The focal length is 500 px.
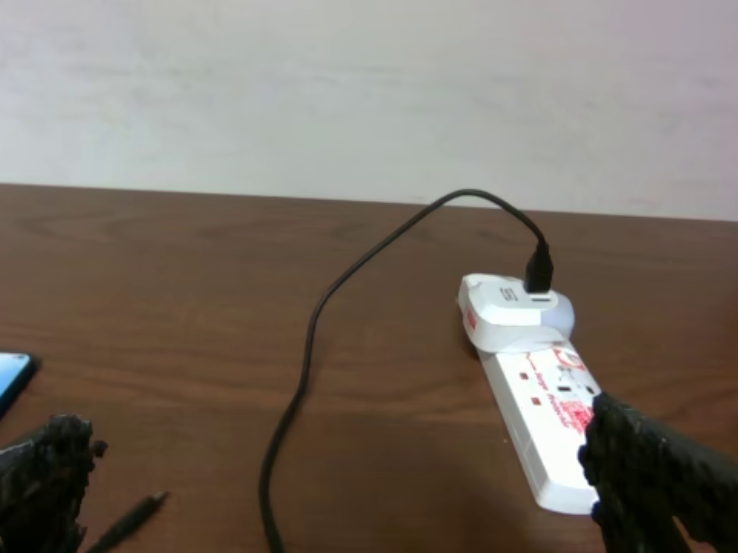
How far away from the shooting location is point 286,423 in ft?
0.990

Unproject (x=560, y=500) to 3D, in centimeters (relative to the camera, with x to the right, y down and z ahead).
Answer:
(9.9, 11.7, 26.9)

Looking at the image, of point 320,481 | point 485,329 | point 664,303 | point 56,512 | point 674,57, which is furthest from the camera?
point 674,57

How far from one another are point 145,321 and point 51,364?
0.234ft

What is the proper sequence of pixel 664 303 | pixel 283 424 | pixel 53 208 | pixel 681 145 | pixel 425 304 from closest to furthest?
pixel 283 424 < pixel 425 304 < pixel 664 303 < pixel 53 208 < pixel 681 145

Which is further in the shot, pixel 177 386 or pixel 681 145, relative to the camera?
pixel 681 145

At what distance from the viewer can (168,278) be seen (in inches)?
16.70

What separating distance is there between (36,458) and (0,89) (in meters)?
0.633

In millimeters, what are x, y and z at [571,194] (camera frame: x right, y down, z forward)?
(246, -101, 635)

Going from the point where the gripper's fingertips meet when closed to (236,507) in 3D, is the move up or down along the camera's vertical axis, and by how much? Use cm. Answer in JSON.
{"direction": "down", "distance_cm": 8.5}

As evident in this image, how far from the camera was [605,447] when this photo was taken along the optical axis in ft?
0.305

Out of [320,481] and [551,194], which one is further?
[551,194]

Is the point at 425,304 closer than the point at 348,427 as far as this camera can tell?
No

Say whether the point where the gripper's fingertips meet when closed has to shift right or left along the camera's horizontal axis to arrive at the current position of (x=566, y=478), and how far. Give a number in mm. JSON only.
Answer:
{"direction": "right", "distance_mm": 111}

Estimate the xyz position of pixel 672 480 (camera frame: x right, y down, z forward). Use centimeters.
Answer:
(4.4, 2.9, 7.6)

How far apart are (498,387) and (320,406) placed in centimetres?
11.9

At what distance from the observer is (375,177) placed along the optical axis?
0.609m

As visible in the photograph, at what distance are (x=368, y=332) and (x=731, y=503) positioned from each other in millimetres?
326

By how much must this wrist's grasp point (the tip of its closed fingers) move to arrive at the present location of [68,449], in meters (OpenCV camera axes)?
(-0.044, -0.004, -0.011)

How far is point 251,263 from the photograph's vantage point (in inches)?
18.12

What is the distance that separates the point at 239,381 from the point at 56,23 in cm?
45.7

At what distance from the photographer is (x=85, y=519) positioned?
0.236 meters

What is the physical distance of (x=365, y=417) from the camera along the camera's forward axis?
314 millimetres

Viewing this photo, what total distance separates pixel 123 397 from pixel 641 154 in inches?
24.04

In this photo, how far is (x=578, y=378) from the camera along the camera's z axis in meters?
0.331

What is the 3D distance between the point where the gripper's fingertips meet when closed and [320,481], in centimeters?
19.4

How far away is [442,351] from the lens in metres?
0.379
